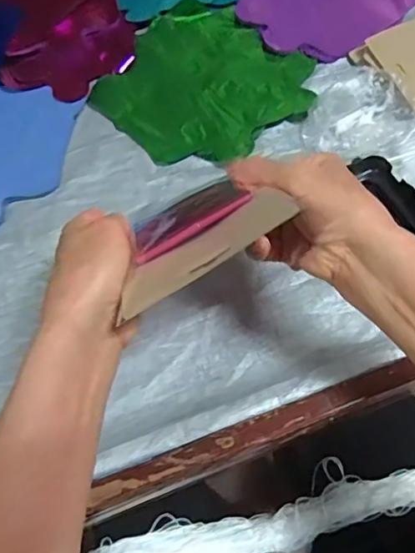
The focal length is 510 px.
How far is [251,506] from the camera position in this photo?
3.306ft

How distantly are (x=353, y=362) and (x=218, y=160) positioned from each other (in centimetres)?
25.6

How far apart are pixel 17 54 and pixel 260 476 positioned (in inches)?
33.39

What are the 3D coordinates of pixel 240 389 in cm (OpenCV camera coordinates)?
(2.7, 9.4, 42.2)

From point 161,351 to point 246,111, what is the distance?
28.6 centimetres

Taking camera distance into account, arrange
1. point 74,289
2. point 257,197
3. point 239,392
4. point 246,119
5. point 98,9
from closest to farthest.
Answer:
point 74,289
point 257,197
point 239,392
point 246,119
point 98,9

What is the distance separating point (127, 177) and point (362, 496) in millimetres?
409

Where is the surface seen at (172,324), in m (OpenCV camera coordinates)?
(-0.032, 0.044, 0.464)

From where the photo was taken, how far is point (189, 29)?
65.3cm

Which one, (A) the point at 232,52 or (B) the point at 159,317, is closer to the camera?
(B) the point at 159,317

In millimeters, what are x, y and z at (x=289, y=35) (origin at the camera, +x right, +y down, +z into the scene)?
(101, -298, 628)

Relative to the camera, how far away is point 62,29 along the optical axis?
2.230 ft

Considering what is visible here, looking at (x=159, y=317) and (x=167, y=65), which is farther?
(x=167, y=65)

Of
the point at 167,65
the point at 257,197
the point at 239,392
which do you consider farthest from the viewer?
the point at 167,65

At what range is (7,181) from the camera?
0.56 m

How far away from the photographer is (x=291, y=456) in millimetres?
1017

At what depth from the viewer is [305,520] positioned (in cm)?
54.5

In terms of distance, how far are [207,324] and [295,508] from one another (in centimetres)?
25.2

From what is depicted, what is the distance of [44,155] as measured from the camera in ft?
1.89

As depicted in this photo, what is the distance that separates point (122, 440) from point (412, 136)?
1.336 feet

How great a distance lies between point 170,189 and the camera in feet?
1.75

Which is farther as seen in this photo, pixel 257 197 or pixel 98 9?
pixel 98 9

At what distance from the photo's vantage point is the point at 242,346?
1.468 feet
